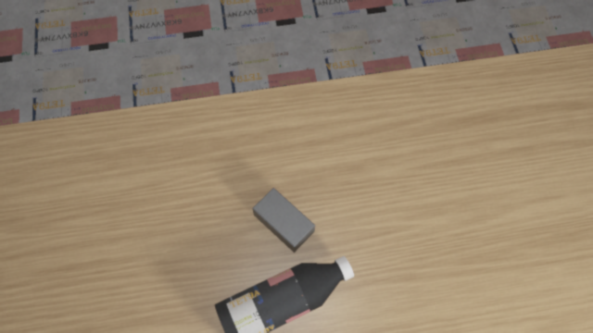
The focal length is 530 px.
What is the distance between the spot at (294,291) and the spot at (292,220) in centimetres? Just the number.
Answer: 10
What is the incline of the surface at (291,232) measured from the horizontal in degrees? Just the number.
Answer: 0
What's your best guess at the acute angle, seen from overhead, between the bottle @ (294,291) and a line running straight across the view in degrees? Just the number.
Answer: 26
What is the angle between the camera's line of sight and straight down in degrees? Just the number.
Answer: 22
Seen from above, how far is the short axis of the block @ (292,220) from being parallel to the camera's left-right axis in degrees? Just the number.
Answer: 47
